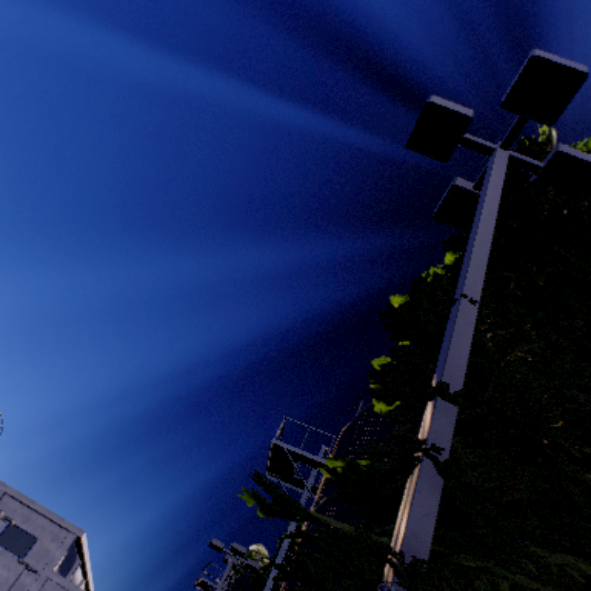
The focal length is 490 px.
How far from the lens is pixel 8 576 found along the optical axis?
44.9 metres

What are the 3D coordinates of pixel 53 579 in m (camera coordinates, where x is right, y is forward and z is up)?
(-25.27, 45.29, -29.88)

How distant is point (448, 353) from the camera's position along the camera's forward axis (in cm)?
441

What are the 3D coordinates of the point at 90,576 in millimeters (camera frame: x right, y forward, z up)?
(-28714, 61555, -39647)

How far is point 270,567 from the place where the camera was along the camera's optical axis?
22652 mm

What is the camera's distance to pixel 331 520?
4290 millimetres

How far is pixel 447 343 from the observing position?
457 centimetres

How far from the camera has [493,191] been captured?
21.8 ft

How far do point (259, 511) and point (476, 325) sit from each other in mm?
2858

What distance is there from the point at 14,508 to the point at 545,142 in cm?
5999

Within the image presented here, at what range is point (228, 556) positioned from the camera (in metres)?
21.2

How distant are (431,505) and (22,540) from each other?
60.0 metres

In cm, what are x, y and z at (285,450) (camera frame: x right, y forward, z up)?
(-39, 1593, -520)

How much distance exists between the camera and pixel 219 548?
67.8 ft

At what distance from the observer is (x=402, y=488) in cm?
365
